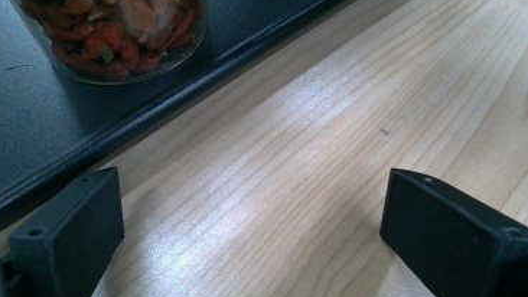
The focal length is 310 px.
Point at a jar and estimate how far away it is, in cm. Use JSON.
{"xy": [116, 36], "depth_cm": 9.8}
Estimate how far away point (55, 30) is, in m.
0.097
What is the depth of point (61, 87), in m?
0.117
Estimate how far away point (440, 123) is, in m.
0.121
